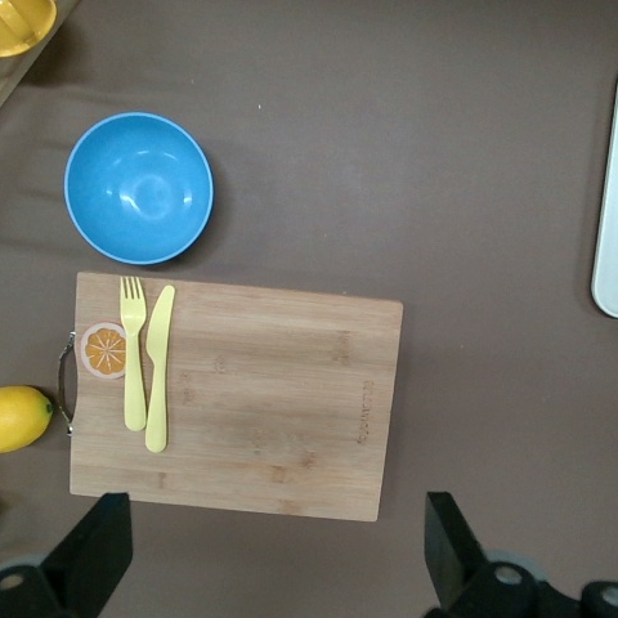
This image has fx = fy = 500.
- camera to the orange @ (104, 340) distance pls
(A) 259 mm (B) 498 mm
- (B) 498 mm
- I'm curious how wide the orange @ (104, 340) is.
(A) 44 mm (B) 16 mm (C) 27 mm (D) 73 mm
- (A) 44 mm
